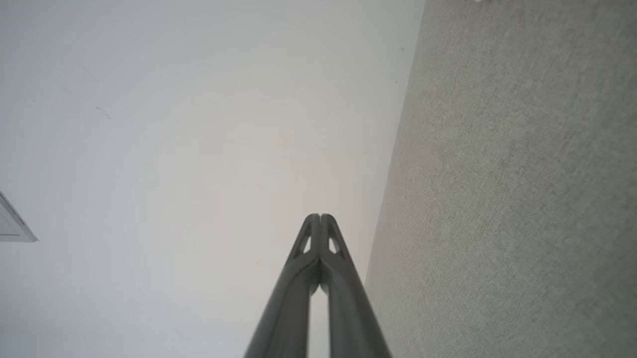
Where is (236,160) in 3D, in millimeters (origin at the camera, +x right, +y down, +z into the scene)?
(-191, -40, 572)

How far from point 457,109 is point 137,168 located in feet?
2.091

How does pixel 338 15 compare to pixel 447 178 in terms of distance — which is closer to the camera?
pixel 447 178

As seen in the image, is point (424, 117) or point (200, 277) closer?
point (424, 117)

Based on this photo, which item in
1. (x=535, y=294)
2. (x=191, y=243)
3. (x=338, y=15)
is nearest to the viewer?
(x=535, y=294)

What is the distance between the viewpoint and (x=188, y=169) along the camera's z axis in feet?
1.871

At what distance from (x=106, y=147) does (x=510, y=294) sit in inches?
27.94

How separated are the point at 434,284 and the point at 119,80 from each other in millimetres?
635

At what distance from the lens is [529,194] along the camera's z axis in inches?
5.44

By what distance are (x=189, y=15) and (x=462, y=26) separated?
0.467 m

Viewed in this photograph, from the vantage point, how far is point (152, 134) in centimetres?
52.7

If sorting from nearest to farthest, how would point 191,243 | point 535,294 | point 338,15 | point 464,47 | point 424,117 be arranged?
1. point 535,294
2. point 464,47
3. point 424,117
4. point 338,15
5. point 191,243

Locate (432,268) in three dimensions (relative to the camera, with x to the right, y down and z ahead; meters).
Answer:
(0.114, 0.091, 0.244)

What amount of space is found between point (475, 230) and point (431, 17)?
23.5cm

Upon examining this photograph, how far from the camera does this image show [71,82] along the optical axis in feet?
1.528

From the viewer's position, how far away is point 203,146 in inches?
21.76

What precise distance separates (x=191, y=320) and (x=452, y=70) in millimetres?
952

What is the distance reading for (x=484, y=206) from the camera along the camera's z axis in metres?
0.172

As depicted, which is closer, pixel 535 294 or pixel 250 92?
pixel 535 294

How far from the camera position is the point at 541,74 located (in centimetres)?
13.0

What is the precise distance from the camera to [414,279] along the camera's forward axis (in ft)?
0.936

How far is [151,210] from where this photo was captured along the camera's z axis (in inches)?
23.74

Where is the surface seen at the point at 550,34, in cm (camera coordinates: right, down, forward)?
(12.3, -7.6, 12.4)
